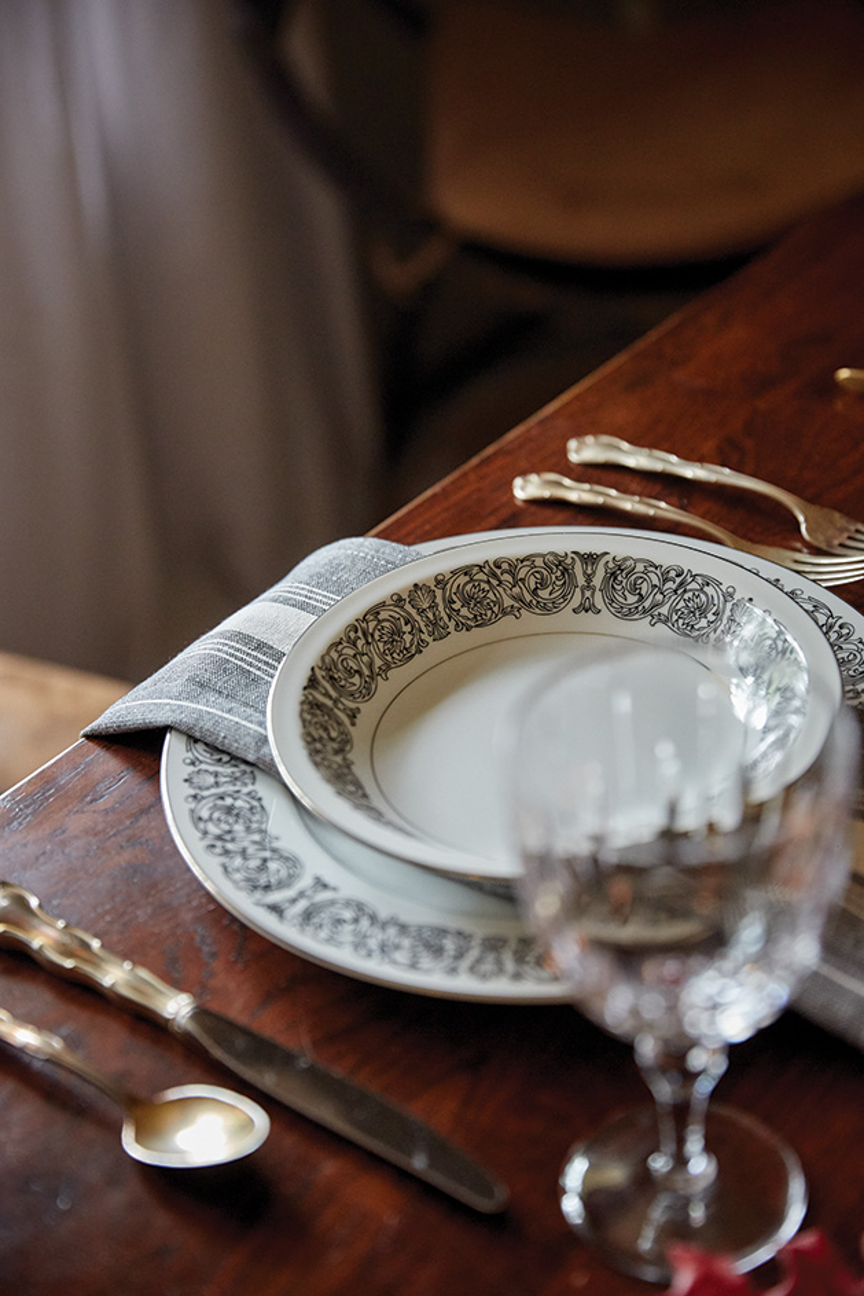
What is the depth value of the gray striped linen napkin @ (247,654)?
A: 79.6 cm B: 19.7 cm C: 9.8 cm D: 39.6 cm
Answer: A
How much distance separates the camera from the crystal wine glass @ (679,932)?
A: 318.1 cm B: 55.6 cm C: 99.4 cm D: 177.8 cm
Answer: B
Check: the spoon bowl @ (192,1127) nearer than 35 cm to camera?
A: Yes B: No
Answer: B
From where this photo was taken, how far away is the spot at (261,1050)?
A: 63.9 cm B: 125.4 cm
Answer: A
